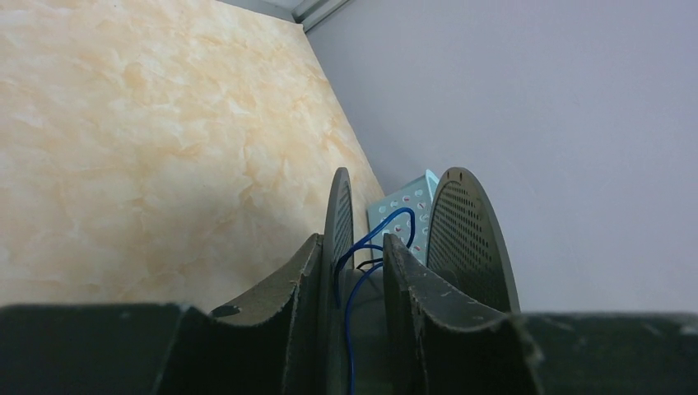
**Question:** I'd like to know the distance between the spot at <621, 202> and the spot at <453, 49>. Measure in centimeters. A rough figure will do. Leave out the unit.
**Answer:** 30

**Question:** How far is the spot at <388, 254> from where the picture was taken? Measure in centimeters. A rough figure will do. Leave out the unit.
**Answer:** 13

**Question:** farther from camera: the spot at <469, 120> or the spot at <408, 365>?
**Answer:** spot at <469, 120>

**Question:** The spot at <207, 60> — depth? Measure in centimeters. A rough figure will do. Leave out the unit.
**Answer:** 28

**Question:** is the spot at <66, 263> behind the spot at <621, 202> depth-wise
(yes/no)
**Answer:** no

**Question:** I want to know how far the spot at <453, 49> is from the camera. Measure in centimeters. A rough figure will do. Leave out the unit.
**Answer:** 47

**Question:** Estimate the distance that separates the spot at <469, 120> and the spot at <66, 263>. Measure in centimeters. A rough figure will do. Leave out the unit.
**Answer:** 46

